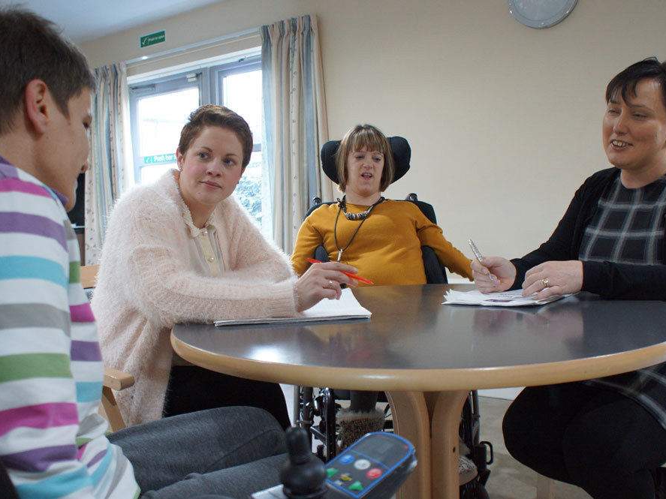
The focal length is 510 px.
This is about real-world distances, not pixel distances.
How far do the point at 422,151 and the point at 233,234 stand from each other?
217 cm

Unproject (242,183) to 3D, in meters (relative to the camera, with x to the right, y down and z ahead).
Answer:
(-0.81, -0.59, 4.61)

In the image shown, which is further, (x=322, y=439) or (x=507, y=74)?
(x=507, y=74)

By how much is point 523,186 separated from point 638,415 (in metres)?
2.28

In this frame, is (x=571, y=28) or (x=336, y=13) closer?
(x=571, y=28)

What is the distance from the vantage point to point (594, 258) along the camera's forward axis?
1394 millimetres

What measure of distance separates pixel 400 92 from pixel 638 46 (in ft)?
4.63

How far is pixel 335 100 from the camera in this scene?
3775 millimetres

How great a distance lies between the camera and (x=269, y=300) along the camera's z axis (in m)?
1.07

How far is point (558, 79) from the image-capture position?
9.62ft

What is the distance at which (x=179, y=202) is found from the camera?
1.37 metres

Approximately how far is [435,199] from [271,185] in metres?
1.36

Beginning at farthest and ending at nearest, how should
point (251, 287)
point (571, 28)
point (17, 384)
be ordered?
point (571, 28)
point (251, 287)
point (17, 384)

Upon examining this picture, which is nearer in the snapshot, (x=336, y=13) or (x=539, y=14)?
(x=539, y=14)

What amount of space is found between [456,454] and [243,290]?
0.54m

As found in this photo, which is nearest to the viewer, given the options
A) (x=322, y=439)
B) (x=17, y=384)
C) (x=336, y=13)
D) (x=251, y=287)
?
(x=17, y=384)

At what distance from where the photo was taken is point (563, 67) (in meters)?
2.91

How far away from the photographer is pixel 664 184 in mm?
1305

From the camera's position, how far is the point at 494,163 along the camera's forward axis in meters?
3.17

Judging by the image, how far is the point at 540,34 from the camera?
297 centimetres

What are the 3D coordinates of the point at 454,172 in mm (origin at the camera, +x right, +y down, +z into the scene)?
(791, -502, 3320)

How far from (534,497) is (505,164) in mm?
1983

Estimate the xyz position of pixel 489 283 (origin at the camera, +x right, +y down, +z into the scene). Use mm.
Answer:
(427, 92, 1389)
